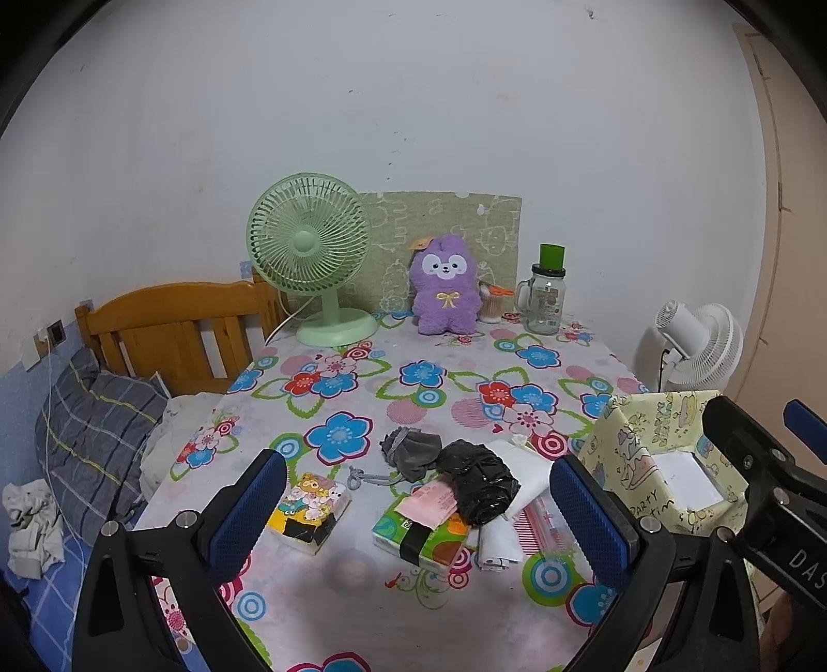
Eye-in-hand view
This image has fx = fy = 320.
After rotating the frame by 180°, which direction from the green lid, left or right, would you look to find the white fan? left
In a copy of this image mirrored left-to-right, is the white fan to the left or right of the purple plush? left
To drag the green lid toward the middle of the image, which side of it do you hold, left or right? left
